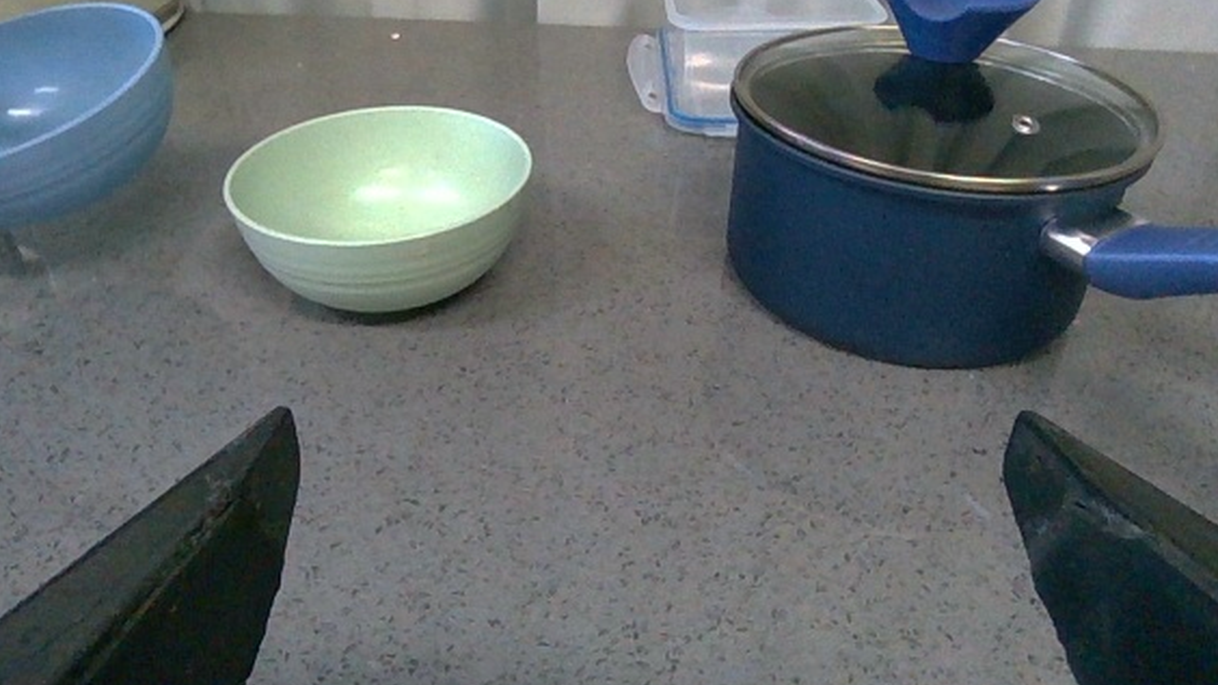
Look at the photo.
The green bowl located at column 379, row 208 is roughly 4.7 inches across.
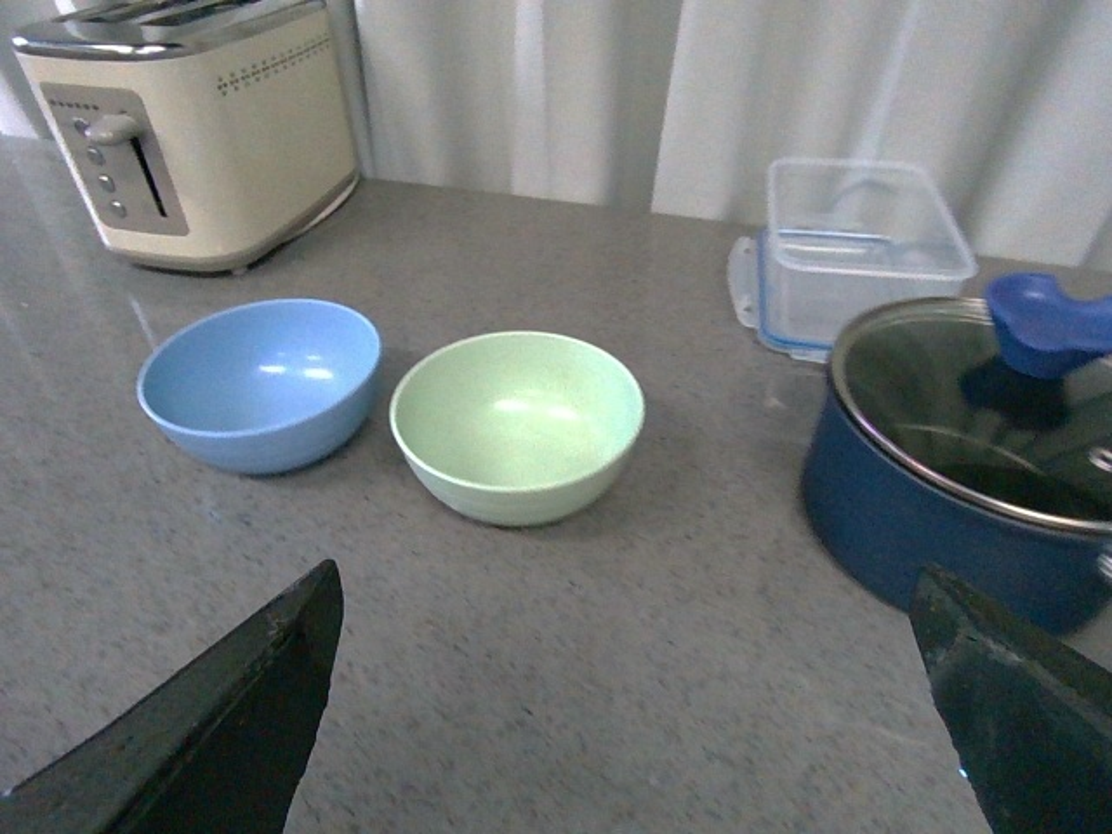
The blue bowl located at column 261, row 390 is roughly 4.9 inches across.
